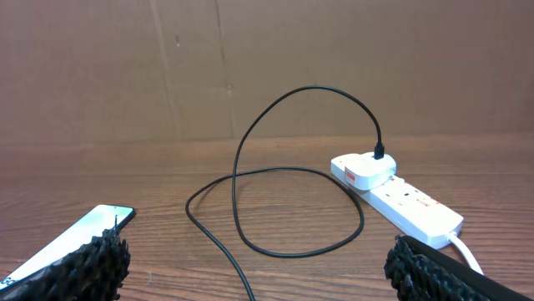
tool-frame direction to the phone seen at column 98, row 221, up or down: Down
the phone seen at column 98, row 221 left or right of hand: Left
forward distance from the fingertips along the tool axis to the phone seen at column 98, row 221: 0.246 meters
